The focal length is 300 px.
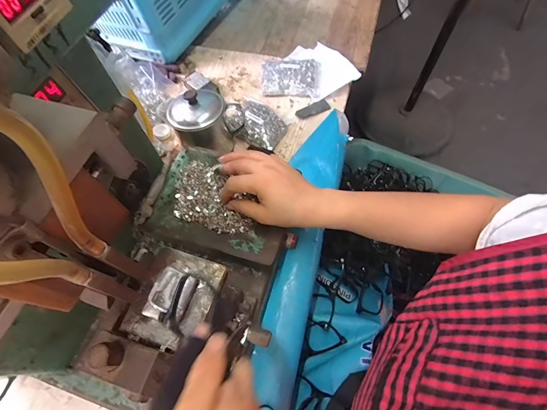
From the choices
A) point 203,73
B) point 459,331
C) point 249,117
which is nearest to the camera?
point 459,331

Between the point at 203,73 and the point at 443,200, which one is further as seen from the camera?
the point at 203,73

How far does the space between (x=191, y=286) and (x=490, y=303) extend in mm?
235

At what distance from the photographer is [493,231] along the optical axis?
30.0 cm

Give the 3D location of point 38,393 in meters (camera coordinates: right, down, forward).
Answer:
(-0.322, 0.258, 0.411)

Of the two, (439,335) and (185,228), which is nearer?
(439,335)

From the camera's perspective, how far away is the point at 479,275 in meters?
0.240

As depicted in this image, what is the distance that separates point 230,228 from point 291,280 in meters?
0.120

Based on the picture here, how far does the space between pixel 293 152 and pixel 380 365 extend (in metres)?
0.395

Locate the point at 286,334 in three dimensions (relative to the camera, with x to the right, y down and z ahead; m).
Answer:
(0.018, 0.180, 0.419)

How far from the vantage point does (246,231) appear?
42.4cm

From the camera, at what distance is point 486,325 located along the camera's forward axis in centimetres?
22.2

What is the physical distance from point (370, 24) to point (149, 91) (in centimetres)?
84.9

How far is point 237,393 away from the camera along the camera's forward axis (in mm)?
162

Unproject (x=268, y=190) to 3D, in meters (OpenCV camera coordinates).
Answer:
(-0.006, -0.018, 0.368)

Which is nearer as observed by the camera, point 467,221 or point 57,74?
point 57,74

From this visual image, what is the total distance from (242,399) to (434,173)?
1.342 m

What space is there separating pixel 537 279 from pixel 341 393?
11.96 inches

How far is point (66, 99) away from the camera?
0.264m

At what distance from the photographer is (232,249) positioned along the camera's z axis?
39.9cm

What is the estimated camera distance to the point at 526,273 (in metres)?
0.210

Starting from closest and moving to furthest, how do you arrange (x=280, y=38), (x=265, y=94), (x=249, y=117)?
(x=249, y=117) < (x=265, y=94) < (x=280, y=38)

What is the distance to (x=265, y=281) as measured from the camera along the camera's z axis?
408mm
